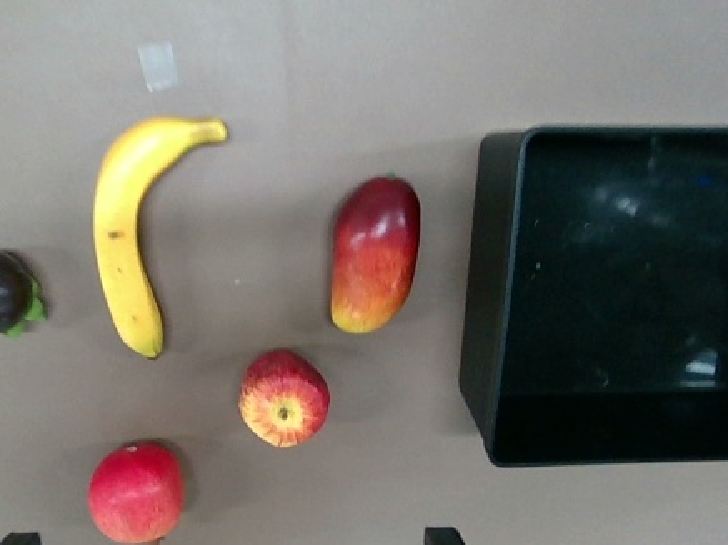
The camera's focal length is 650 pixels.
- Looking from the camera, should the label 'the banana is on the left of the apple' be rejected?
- No.
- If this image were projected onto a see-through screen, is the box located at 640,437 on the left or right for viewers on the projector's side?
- Right.
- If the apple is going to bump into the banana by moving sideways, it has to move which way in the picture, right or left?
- Left.
